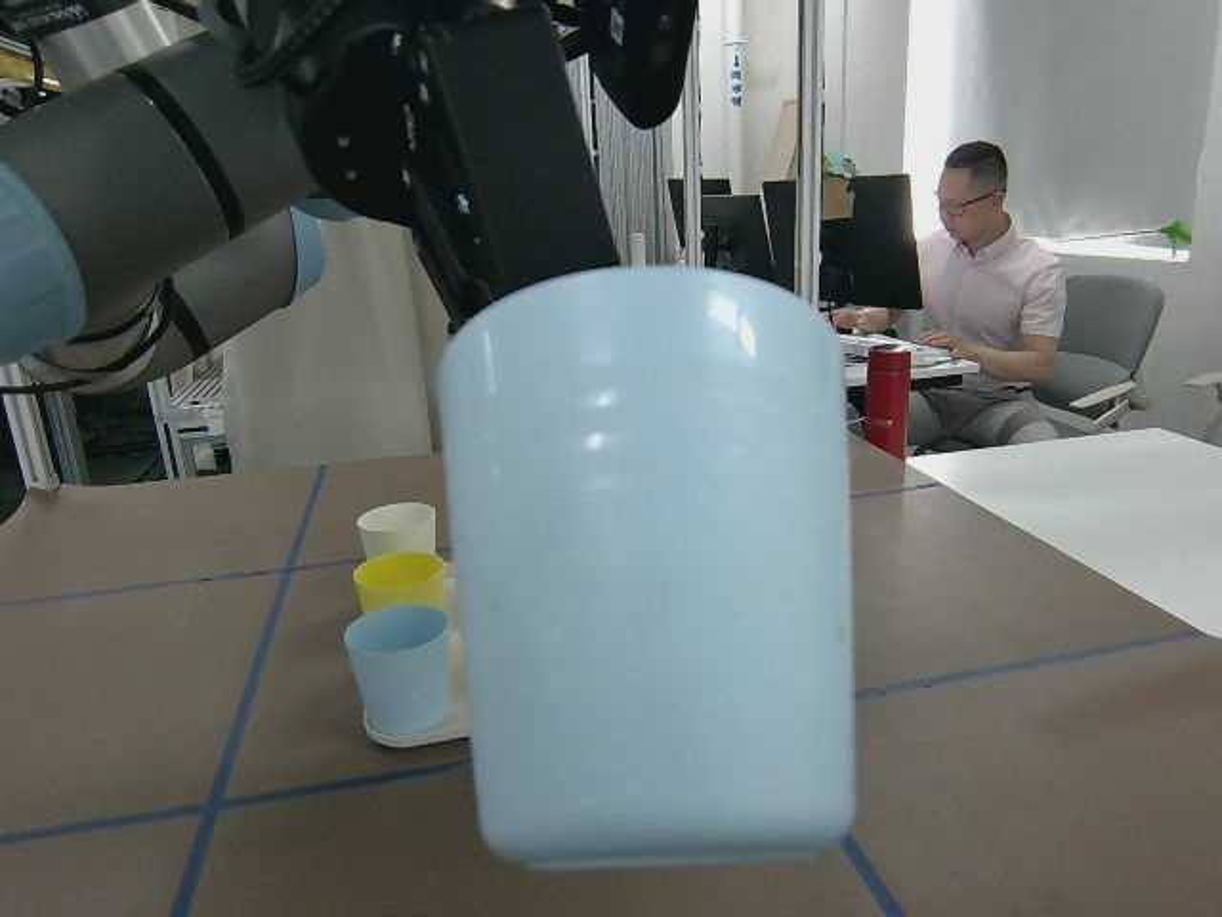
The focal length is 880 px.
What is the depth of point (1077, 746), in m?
0.62
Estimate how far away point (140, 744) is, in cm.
68.2
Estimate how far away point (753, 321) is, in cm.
16.2
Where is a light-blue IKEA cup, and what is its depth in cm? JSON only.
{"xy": [642, 419], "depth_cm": 15.2}
